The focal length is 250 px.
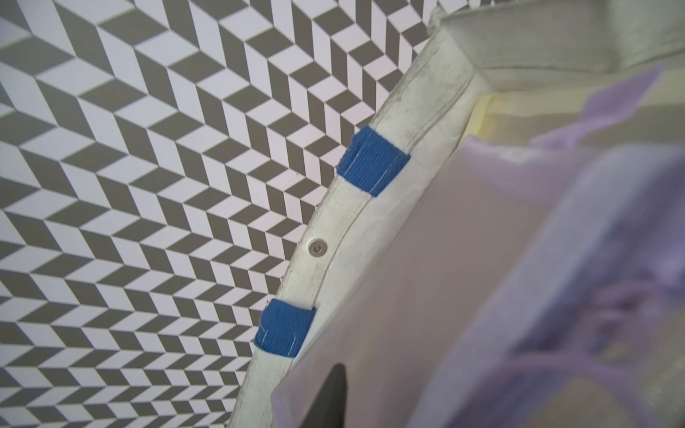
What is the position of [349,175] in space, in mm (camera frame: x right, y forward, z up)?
(5, 128, 18)

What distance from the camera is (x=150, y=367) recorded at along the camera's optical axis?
0.312 m

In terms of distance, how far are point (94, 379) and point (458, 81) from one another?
1.444ft

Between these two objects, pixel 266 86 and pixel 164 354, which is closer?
pixel 266 86

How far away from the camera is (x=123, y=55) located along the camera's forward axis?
0.680ft

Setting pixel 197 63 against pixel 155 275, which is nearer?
pixel 197 63

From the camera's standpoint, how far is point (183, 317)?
30.3cm

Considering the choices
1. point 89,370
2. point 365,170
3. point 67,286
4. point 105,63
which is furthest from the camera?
point 89,370

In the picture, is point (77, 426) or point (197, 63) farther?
point (77, 426)

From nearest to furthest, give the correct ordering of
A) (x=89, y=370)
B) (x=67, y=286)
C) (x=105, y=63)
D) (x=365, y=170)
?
(x=365, y=170) → (x=105, y=63) → (x=67, y=286) → (x=89, y=370)

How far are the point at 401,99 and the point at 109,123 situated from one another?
0.777 feet

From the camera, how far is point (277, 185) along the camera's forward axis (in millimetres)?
282

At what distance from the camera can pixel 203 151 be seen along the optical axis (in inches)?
9.79

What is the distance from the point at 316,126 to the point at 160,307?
0.827ft

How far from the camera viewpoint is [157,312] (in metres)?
0.290

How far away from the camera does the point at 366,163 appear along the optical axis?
0.413ft

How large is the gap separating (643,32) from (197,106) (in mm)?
271

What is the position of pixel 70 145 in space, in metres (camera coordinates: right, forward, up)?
(-0.212, 0.216, 0.050)

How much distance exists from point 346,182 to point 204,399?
0.393 m

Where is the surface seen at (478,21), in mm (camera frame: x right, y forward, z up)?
(46, 84, 61)

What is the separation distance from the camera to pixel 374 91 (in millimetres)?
279

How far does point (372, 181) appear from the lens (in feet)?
0.427

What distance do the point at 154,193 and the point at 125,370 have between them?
0.210m
